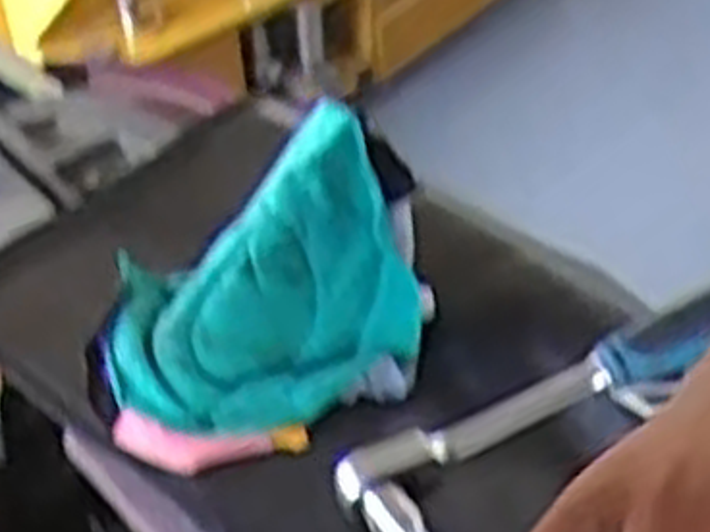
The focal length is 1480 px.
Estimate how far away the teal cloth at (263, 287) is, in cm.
57.2
